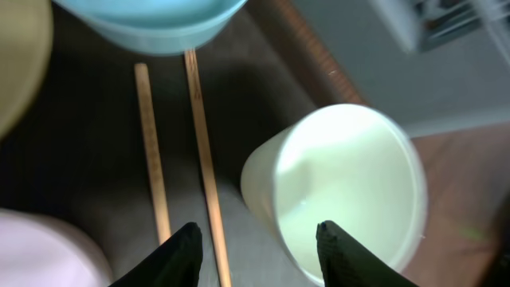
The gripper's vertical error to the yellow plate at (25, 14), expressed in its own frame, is 0.074 meters up.
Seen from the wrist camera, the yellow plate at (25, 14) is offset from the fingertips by 0.124 meters left.
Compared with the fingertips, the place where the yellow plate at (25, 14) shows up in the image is higher.
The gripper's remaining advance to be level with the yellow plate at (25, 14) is 0.084 meters.
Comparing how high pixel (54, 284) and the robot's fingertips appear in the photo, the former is lower.
